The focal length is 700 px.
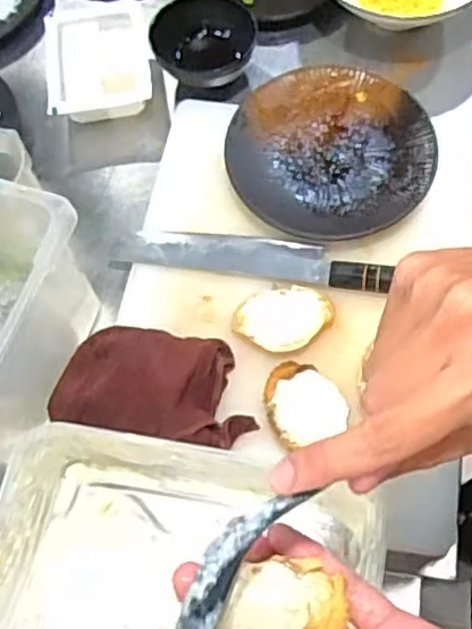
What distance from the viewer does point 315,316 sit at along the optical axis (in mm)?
585

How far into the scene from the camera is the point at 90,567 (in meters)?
0.53

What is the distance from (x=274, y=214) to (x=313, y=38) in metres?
0.25

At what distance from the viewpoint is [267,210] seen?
634 mm

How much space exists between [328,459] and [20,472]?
30.5cm

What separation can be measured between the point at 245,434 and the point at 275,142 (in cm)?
28.1

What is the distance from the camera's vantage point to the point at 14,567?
0.49 metres

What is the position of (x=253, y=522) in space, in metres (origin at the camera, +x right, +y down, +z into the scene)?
(0.008, 0.078, 0.268)

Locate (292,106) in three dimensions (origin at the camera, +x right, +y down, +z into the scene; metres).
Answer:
(0.057, -0.207, 0.676)

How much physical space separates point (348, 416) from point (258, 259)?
0.535ft

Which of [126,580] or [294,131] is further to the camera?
[294,131]

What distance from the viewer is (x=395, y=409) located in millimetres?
250

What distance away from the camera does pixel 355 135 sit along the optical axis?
654 millimetres

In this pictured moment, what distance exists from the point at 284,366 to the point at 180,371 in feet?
0.27

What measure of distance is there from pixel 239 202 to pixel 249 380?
170 millimetres

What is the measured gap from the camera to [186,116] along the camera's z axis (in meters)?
0.70

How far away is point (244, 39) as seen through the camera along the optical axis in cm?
72.5

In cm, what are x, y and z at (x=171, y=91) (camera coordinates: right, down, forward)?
(-6.4, -23.2, 71.9)

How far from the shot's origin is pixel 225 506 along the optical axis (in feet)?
1.74

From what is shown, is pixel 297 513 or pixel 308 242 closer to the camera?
pixel 297 513
